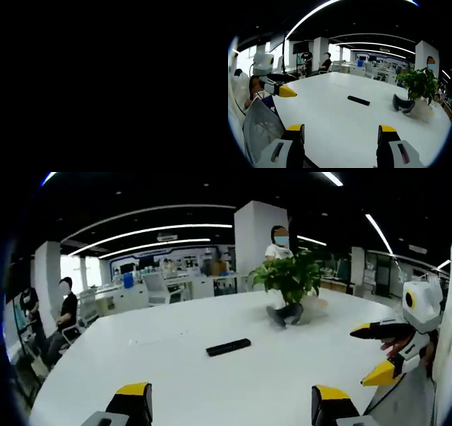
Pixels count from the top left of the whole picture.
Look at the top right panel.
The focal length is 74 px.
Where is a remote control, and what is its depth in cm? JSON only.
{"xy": [358, 100], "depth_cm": 44.9}
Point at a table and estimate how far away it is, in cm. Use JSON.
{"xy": [333, 129], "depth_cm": 25.4}
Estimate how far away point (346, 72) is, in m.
3.085
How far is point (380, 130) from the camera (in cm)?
8.0
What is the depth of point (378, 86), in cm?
76.3
